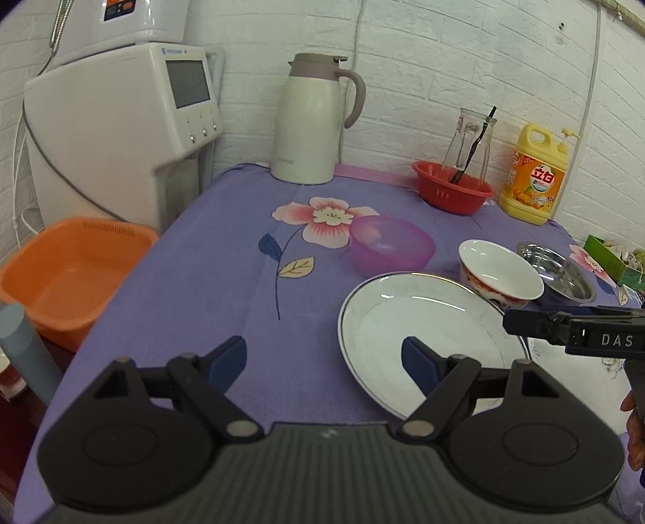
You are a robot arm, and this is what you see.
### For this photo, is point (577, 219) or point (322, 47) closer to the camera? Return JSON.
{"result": "point (322, 47)"}

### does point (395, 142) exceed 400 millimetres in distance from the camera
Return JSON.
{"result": true}

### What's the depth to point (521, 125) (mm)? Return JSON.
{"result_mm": 590}

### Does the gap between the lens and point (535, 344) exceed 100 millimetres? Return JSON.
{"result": true}

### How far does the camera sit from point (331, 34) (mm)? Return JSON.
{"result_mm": 500}

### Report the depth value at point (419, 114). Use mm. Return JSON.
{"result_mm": 601}

